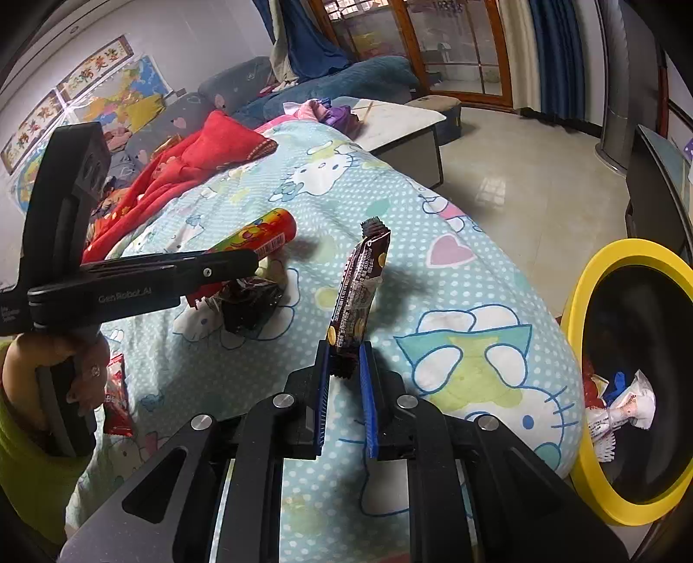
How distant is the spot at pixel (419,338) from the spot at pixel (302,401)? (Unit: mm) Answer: Roughly 66 mm.
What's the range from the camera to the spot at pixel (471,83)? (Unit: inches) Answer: Roughly 59.8 in.
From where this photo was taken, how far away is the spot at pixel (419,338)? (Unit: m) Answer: Roughly 0.123 m.
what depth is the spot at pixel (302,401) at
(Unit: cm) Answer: Roughly 8.1 cm.
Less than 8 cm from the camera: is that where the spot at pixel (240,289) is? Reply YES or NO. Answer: NO.
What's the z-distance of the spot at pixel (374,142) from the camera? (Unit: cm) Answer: Roughly 61.9 cm.
